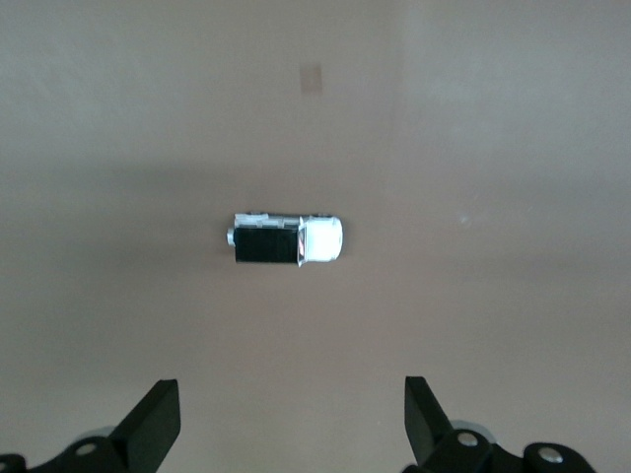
the point at column 106, row 393 distance from the white jeep toy at column 287, row 240 = 35.8 cm
depth reading for the white jeep toy at column 287, row 240 = 42.5 cm
the point at column 74, row 366 observed depth = 52.0 cm
depth diff the point at column 612, row 407 - the point at column 13, row 161 = 11.4 cm
distance the point at column 192, row 30 to the point at column 74, row 366 = 46.0 cm
